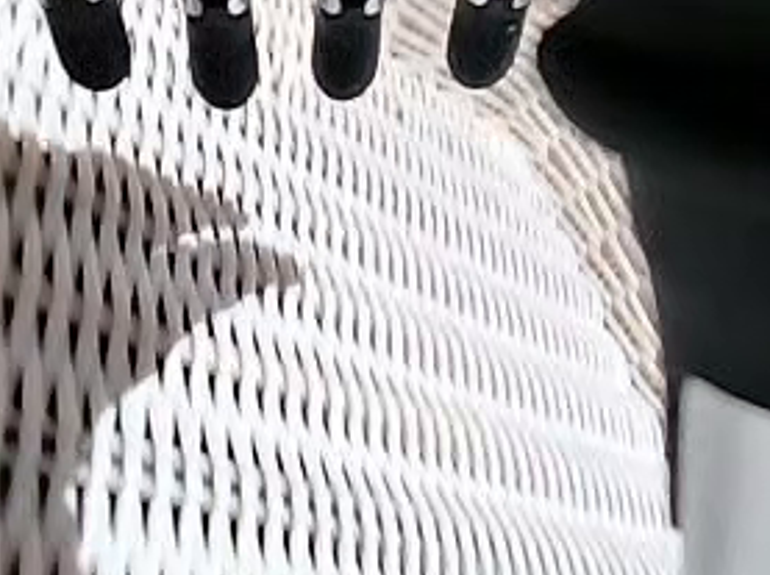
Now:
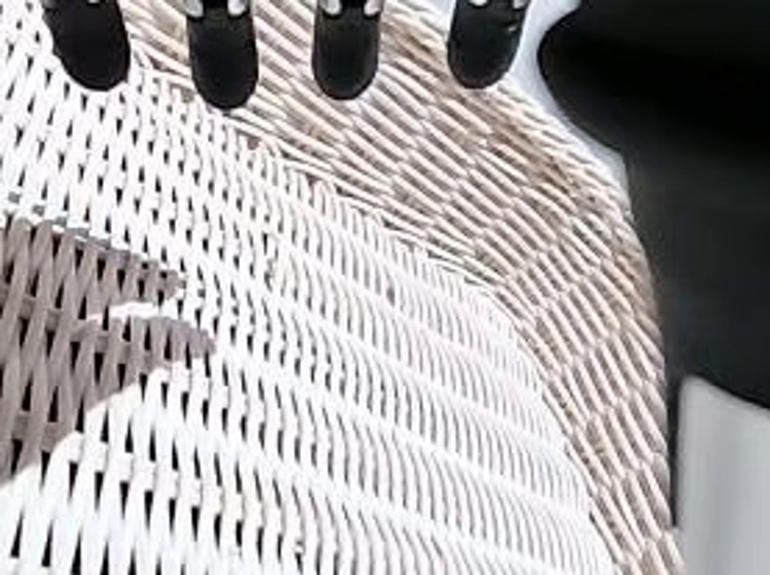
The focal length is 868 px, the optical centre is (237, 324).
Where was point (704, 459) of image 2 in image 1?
on the gripper
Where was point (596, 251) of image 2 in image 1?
hidden
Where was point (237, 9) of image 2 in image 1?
on the gripper
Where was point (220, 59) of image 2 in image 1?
on the gripper
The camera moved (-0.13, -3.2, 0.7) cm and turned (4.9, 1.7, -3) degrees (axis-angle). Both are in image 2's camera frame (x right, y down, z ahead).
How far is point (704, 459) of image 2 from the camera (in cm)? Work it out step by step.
In image 1: it moves with the camera, so can't triangulate
Estimated depth ≈ 6.7 cm
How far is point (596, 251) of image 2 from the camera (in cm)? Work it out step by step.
In image 1: hidden, so can't triangulate
Estimated depth ≈ 31.5 cm
